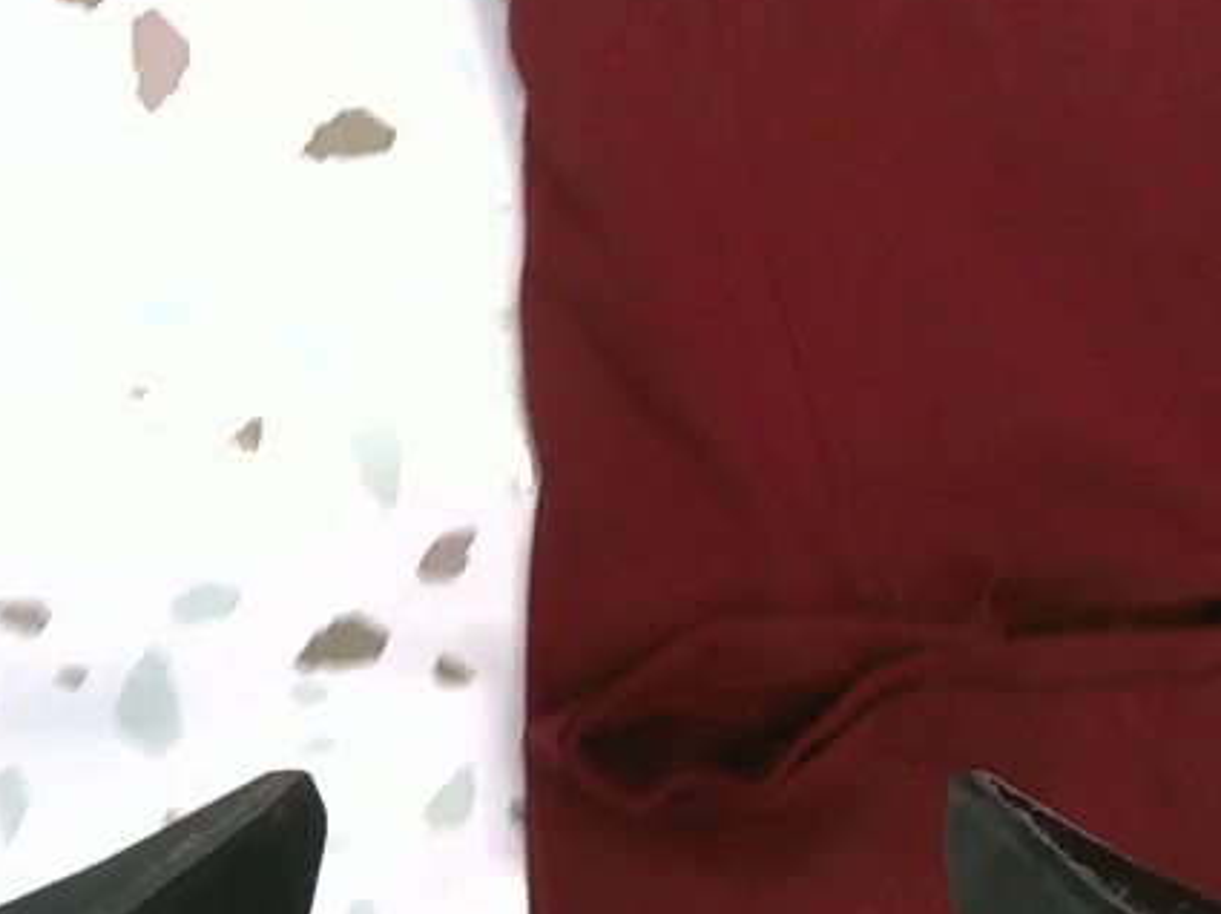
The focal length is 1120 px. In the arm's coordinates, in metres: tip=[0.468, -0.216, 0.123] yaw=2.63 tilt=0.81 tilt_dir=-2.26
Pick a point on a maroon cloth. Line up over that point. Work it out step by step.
Maroon cloth: at (1021, 277)
Spot straight below the gripper: (568, 704)
Gap right in the image ≈ 0.103 m
Gap up in the image ≈ 0.096 m
Image right, in the arm's axes = (cos(yaw), sin(yaw)) = (cos(2.63), sin(2.63)) = (-0.872, 0.490)
Image up, in the arm's axes = (-sin(yaw), cos(yaw)) = (-0.490, -0.872)
Move = gap right · image right + gap up · image up = 0.103 · (-0.872, 0.490) + 0.096 · (-0.490, -0.872) = (-0.137, -0.033) m
New position = tip + move = (0.468, -0.216) + (-0.137, -0.033) = (0.331, -0.249) m
Distance to move = √((-0.137)² + (-0.033)²) = 0.141 m
Lined up before moving (within 0.02 m)? 0.141 ≥ 0.02, so no
